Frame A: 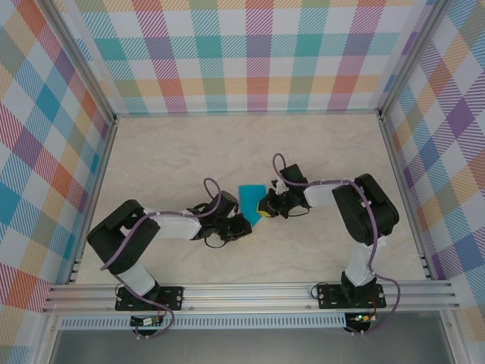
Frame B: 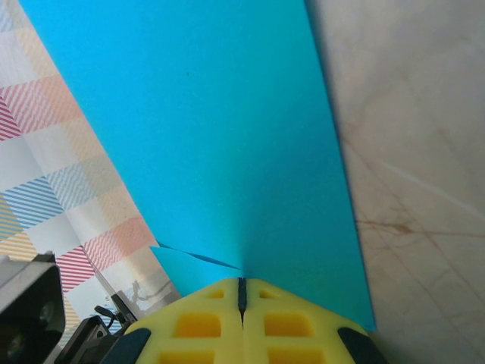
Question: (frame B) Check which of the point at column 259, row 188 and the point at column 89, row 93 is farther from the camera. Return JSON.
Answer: {"answer": "point at column 89, row 93"}

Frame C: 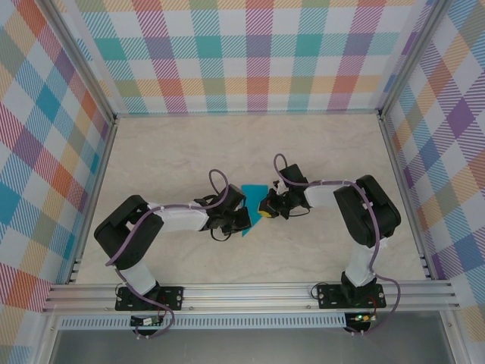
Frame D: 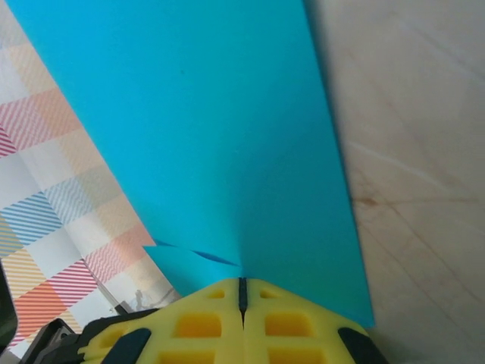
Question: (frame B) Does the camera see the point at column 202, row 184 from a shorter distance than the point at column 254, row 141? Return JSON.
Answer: {"answer": false}

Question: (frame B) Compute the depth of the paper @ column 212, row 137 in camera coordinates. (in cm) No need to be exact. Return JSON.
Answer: {"answer_cm": 7}

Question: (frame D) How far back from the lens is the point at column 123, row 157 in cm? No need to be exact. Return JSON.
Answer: {"answer_cm": 12}

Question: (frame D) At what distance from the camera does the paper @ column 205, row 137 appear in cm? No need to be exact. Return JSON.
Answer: {"answer_cm": 7}

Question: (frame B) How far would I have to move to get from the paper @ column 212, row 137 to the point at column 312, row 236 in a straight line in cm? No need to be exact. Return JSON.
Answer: {"answer_cm": 3}

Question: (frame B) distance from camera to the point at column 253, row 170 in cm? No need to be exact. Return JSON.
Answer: {"answer_cm": 6}

